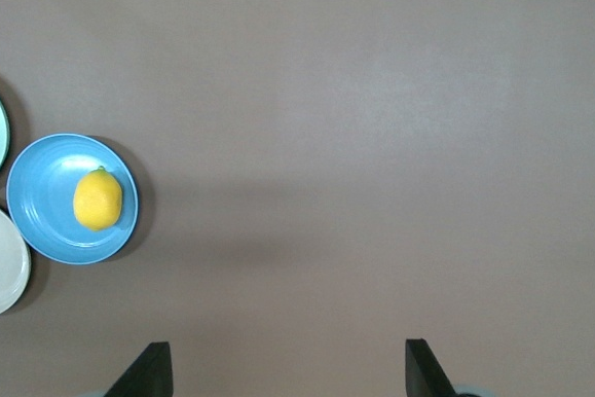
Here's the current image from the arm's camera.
- Is the horizontal gap from the lemon seen at (99, 201) to the right edge bigger than half the image width? Return JSON.
- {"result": "yes"}
- Swinging the camera to the right, is the plate seen at (41, 184) lost from view later or earlier than the middle of the current shot? Return JSON.
- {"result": "earlier"}
